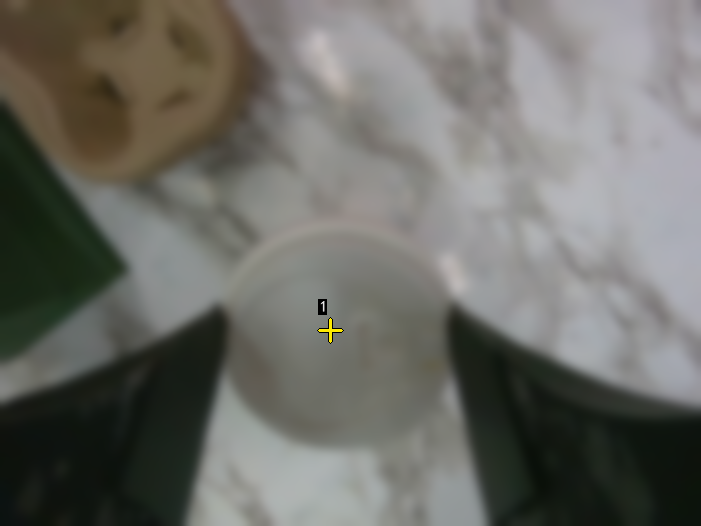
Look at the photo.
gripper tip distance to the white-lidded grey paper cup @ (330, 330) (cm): 0.5
